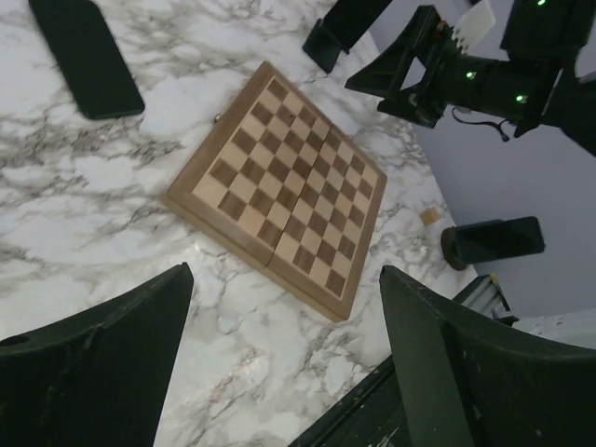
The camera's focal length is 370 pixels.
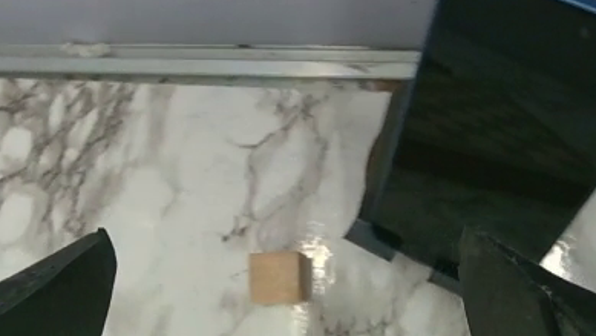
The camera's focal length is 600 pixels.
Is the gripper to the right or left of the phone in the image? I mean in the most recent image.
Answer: Left
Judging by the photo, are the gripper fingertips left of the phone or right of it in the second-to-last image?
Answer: Right
